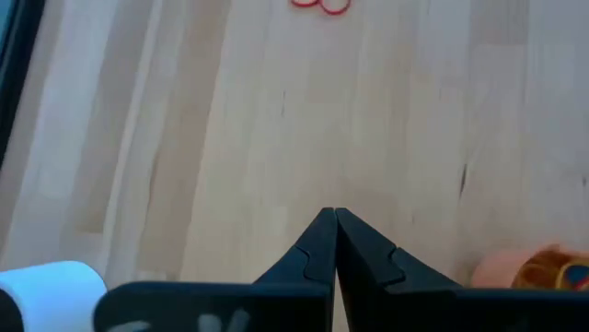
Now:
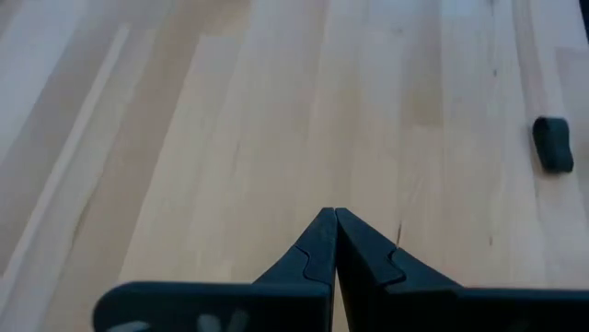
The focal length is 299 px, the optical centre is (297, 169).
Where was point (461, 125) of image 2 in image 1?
[552, 41]
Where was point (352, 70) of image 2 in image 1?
out of view
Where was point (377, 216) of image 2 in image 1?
[437, 159]
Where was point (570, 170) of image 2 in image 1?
out of view
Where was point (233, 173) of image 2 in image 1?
[280, 125]
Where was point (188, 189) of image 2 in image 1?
[239, 144]
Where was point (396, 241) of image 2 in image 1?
[458, 186]
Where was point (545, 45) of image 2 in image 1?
out of view
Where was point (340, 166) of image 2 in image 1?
[394, 107]
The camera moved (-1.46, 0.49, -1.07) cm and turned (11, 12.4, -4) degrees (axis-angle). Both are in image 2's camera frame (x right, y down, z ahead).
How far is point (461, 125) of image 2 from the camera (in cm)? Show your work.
Match in image 1: (552, 41)
Lens distortion: small
With the camera's turn undone = (552, 41) rotated by (-11, -12.4, 4) degrees = (452, 129)
Parallax in x = 452 - 461 = -9 px, too small to triangulate
Depth ≈ 32.0 cm
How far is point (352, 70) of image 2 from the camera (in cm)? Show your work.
Match in image 1: out of view, so can't triangulate
Depth ≈ 33.8 cm
